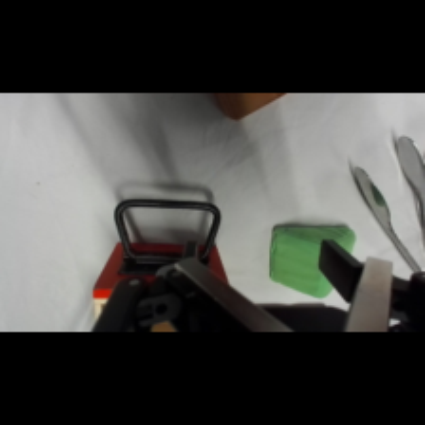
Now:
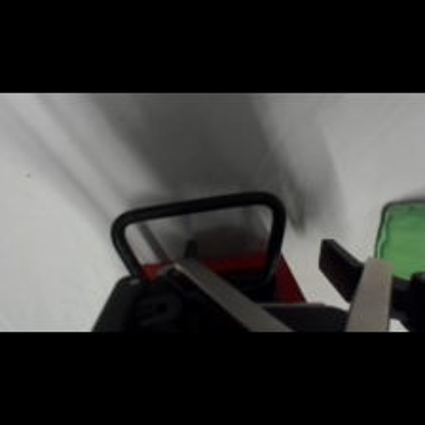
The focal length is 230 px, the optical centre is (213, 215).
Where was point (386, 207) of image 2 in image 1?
[274, 228]
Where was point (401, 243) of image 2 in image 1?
[281, 251]
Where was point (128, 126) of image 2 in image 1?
[111, 161]
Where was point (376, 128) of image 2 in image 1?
[265, 179]
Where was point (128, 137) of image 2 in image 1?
[110, 167]
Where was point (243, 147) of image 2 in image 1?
[184, 181]
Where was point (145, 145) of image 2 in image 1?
[120, 173]
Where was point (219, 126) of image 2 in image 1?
[169, 167]
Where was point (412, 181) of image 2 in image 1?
[289, 213]
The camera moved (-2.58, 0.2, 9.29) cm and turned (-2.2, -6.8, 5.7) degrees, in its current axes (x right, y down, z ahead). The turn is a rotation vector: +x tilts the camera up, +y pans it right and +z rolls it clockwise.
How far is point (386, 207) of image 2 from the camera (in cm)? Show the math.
Same point in image 1: (274, 228)
Lens distortion: small
With the camera's turn undone = (274, 228) rotated by (2.2, 6.8, -5.7) degrees = (305, 212)
Shift in x = 305 − 386 = -81 px
Pixels from centre = 305 − 213 = 92 px
Depth = (focal length × move right − pixels from centre × move ahead) / shift = (230 × (-2.58) − 92 × 9.29) / (-81) = (-593.4 − 854.68) / (-81) = -1448.08 / (-81) = 17.9 cm
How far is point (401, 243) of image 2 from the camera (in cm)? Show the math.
Same point in image 1: (281, 251)
Lens distortion: small
With the camera's turn undone = (281, 251) rotated by (2.2, 6.8, -5.7) degrees = (314, 235)
Shift in x = 314 − 401 = -87 px
Pixels from centre = 314 − 213 = 101 px
Depth = (focal length × move right − pixels from centre × move ahead) / shift = (230 × (-2.58) − 101 × 9.29) / (-87) = (-593.4 − 938.29) / (-87) = -1531.69 / (-87) = 17.6 cm
